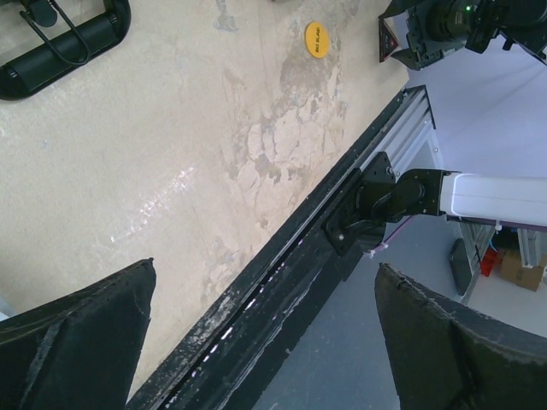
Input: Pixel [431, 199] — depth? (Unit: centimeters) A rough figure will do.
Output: 49 cm or so.
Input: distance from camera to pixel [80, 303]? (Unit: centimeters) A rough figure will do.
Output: Somewhere near 10 cm.
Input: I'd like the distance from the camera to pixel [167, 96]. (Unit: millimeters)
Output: I'd estimate 377 mm.
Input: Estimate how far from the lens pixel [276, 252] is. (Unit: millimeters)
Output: 495 mm from the camera.
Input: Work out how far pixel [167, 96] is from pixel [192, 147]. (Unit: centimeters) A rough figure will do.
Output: Straight line: 6 cm.
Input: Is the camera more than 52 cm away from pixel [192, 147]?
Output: no
